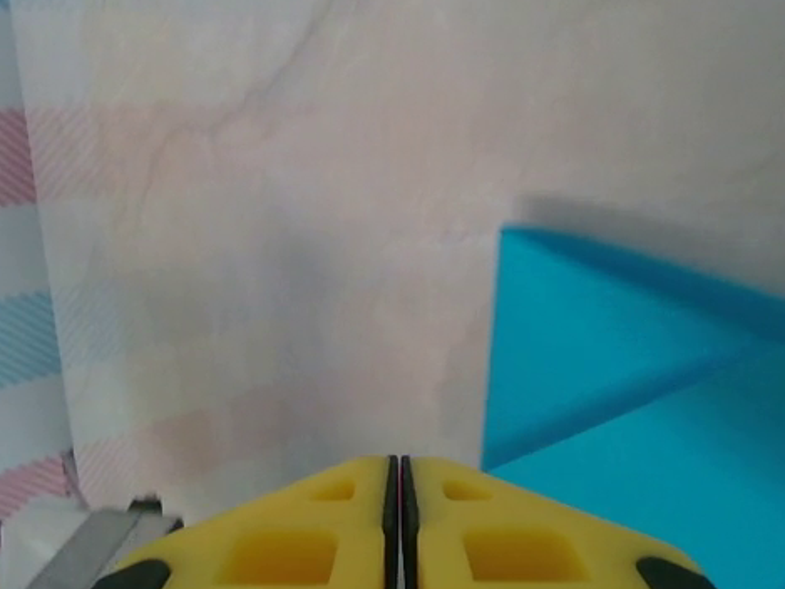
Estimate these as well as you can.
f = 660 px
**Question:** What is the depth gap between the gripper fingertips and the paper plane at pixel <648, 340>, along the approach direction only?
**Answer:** 3.1 centimetres

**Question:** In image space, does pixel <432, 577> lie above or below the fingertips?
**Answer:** Below

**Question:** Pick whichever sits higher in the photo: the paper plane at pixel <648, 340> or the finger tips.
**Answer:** The paper plane at pixel <648, 340>

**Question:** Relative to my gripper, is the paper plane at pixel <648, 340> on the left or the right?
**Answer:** Right

